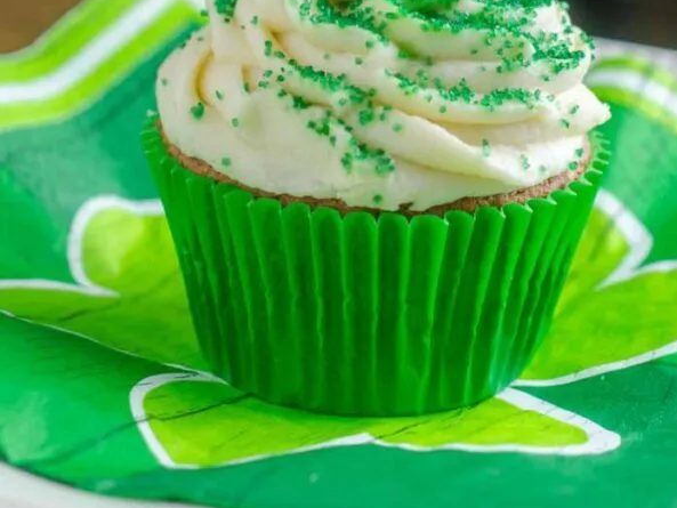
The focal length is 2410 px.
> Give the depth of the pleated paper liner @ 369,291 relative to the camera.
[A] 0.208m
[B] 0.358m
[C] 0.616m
B
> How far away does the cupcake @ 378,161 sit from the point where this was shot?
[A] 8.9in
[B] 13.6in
B
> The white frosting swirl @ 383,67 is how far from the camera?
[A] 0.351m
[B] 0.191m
A
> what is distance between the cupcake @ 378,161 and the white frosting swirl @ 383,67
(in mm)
14mm
